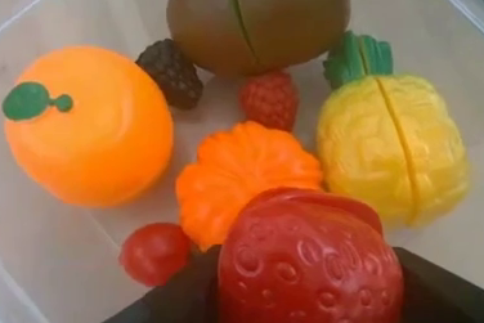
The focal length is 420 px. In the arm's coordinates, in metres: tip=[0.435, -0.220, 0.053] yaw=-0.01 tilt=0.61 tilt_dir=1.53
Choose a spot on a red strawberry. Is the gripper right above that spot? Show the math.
Red strawberry: pixel (307, 292)
Where the gripper would land: (308, 276)
Gap right in the image ≈ -0.003 m
Gap up in the image ≈ -0.006 m
Image right, in the arm's axes = (cos(yaw), sin(yaw)) = (cos(-0.01), sin(-0.01)) = (1.000, -0.010)
Image up, in the arm's axes = (-sin(yaw), cos(yaw)) = (0.010, 1.000)
Move = gap right × image right + gap up × image up = -0.003 × (1.000, -0.010) + (-0.006) × (0.010, 1.000) = (-0.003, -0.006) m
New position = tip + move = (0.435, -0.220) + (-0.003, -0.006) = (0.432, -0.226) m
Distance to move = √((-0.003)² + (-0.006)²) = 0.007 m
Lined up (within 0.02 m)? 0.007 < 0.02, so yes
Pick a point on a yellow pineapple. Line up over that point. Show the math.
Yellow pineapple: pixel (391, 144)
Where the gripper would land: (308, 276)
Gap right in the image ≈ 0.030 m
Gap up in the image ≈ 0.043 m
Image right, in the arm's axes = (cos(yaw), sin(yaw)) = (cos(-0.01), sin(-0.01)) = (1.000, -0.010)
Image up, in the arm's axes = (-sin(yaw), cos(yaw)) = (0.010, 1.000)
Move = gap right × image right + gap up × image up = 0.030 × (1.000, -0.010) + 0.043 × (0.010, 1.000) = (0.030, 0.043) m
New position = tip + move = (0.435, -0.220) + (0.030, 0.043) = (0.465, -0.177) m
Distance to move = √(0.030² + 0.043²) = 0.052 m
Lined up before the move (within 0.02 m)? 0.052 ≥ 0.02, so no
